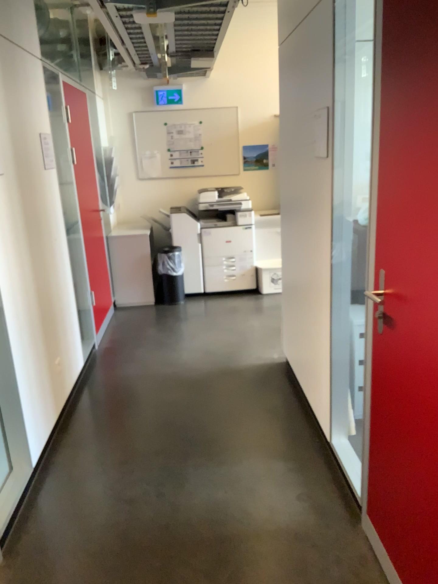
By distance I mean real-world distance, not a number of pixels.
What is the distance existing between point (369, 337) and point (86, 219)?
2950 millimetres

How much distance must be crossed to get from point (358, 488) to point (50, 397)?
1.70 m

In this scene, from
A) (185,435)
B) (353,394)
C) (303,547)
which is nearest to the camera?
(303,547)

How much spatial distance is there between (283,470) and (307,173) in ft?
5.14

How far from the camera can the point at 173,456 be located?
8.50ft

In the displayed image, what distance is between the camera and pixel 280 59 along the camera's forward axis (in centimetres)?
260

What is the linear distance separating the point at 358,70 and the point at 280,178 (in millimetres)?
939

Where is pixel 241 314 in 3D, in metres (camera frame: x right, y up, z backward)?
(0.23, -0.28, -4.70)

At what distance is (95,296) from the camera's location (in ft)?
13.7

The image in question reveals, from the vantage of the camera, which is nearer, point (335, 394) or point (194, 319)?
point (335, 394)

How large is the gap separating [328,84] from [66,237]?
1.95 metres

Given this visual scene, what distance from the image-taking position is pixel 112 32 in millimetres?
3215

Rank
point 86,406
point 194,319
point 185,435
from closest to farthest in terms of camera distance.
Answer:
point 185,435 < point 86,406 < point 194,319

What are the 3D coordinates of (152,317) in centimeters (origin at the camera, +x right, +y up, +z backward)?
(-63, -31, -477)

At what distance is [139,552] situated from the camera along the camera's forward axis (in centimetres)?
198

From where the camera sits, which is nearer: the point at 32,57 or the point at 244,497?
the point at 244,497

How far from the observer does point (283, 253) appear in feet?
10.0

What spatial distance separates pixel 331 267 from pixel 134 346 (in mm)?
2267

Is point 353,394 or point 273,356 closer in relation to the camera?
point 353,394

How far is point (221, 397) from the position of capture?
3.17 meters

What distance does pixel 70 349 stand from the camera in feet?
10.4

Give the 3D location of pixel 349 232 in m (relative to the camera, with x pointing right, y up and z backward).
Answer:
(0.59, 0.24, -2.21)

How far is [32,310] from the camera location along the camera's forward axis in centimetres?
252
